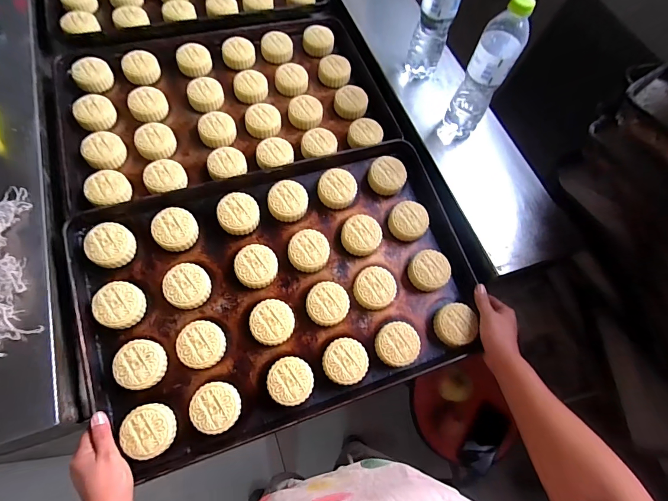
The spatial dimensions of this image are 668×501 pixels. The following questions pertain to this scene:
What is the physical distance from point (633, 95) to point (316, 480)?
69.3 centimetres

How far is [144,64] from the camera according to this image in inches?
28.45

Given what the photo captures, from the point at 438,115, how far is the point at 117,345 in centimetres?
73.3

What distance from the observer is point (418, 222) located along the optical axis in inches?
24.17

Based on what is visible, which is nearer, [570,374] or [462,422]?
[462,422]

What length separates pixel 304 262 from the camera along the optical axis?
0.568 m

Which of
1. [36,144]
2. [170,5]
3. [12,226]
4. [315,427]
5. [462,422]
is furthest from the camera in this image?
[315,427]

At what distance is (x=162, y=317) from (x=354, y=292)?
0.983 feet

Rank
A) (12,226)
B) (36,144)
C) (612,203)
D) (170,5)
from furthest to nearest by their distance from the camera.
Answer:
(170,5) → (612,203) → (36,144) → (12,226)

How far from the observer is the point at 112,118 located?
0.674m

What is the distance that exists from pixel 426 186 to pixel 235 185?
33.4cm

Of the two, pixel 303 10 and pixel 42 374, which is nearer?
pixel 42 374

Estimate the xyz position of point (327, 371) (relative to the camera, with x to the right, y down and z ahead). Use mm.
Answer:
(-10, 180, 519)

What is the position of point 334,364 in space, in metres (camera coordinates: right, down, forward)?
(0.001, 0.169, 0.517)

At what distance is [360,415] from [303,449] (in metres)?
0.331

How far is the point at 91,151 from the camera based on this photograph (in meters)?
0.613

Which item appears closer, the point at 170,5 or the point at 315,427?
the point at 170,5

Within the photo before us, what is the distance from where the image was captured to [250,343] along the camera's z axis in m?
0.538

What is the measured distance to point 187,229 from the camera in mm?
558

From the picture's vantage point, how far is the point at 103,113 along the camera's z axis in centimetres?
66.3

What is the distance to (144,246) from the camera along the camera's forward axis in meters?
0.570

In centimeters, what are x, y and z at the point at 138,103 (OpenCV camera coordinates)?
(-36.4, -27.0, 67.3)

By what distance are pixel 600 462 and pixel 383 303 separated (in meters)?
0.311
